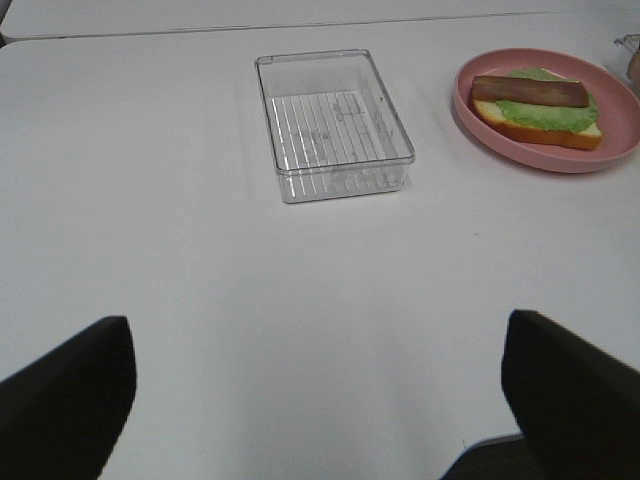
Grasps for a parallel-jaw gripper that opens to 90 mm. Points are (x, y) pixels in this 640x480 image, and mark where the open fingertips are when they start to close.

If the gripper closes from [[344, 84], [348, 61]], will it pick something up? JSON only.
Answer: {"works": true}

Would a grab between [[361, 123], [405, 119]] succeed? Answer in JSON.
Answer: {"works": true}

